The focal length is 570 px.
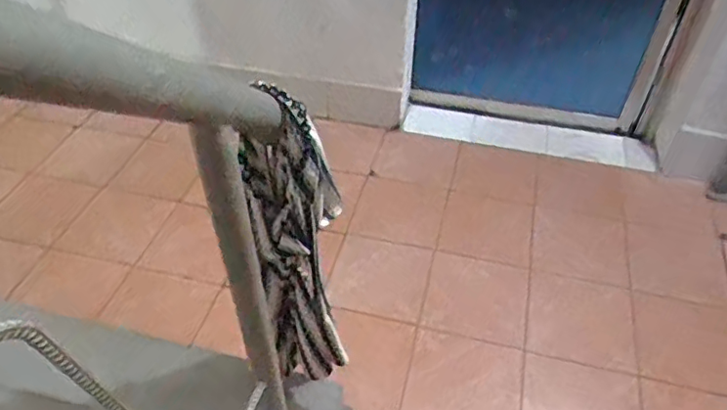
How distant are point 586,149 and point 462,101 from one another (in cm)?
51.0

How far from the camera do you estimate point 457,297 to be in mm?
1598

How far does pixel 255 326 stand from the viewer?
86.9cm

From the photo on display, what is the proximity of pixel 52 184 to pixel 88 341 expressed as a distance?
78.0 centimetres

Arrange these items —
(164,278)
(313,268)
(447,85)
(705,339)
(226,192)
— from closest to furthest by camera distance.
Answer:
1. (226,192)
2. (313,268)
3. (705,339)
4. (164,278)
5. (447,85)

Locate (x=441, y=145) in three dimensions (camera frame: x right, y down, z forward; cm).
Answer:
(28.3, -21.7, 208.7)

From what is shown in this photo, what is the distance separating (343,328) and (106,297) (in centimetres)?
77.7

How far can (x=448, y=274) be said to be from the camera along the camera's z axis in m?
1.657

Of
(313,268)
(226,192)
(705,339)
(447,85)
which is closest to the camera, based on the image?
(226,192)

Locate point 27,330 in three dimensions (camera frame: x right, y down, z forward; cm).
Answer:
(-24.5, 9.1, 41.7)

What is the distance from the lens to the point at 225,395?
1297 millimetres

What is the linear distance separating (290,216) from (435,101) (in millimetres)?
1435

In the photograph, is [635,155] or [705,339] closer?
[705,339]

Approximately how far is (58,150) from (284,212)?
4.004ft

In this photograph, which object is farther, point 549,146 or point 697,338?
point 549,146

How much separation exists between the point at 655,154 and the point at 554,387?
1093 millimetres

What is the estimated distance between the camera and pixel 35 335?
0.427 m

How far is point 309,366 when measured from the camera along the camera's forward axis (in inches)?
44.98

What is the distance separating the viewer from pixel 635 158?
2.161 metres

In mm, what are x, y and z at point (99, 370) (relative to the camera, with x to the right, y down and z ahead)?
(-573, 358, 1240)

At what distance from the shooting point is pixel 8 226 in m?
1.833

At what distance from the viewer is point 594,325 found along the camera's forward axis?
4.993ft
